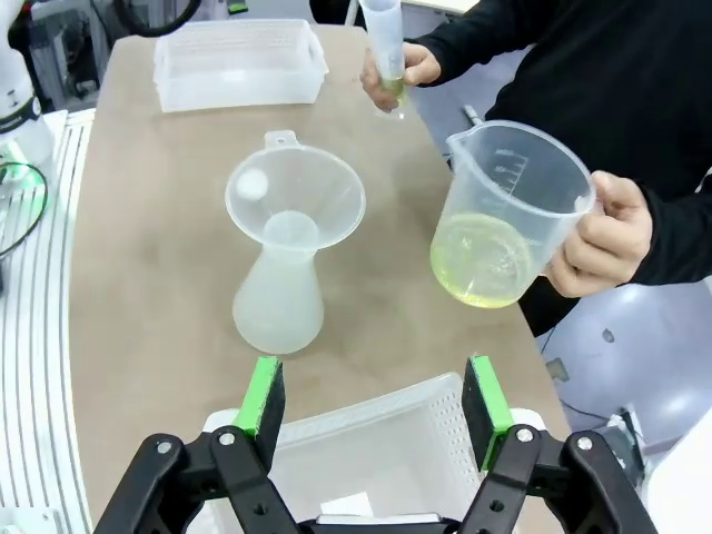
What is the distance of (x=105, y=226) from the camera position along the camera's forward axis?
0.46 meters

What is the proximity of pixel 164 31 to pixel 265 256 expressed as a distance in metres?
0.49

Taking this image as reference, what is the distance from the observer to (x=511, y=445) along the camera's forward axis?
9.0cm

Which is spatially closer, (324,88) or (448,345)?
(448,345)

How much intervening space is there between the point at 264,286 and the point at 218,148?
328 millimetres

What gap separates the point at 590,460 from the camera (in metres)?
0.08

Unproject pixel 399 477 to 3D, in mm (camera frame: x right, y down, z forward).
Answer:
(45, 229, 406)

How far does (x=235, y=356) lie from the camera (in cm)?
42.9

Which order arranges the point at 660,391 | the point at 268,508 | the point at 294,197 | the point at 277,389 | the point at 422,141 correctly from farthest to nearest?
the point at 660,391 → the point at 422,141 → the point at 294,197 → the point at 277,389 → the point at 268,508

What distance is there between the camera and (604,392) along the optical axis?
158.0 centimetres

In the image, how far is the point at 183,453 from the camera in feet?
0.28

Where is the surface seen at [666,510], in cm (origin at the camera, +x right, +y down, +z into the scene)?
(52.9, 41.0, 45.1)

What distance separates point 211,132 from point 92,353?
0.38 metres

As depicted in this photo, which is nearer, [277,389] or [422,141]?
[277,389]

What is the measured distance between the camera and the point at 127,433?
35.1cm

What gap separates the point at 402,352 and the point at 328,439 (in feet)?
0.47

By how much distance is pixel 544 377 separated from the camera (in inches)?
20.38

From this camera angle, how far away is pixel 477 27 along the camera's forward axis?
0.51 m

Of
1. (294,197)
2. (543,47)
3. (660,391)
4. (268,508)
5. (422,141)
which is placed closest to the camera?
(268,508)

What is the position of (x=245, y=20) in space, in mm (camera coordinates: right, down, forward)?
(-223, -491, 656)

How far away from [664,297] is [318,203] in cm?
259.9

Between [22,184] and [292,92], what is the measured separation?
571 mm

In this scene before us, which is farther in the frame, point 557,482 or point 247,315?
point 247,315
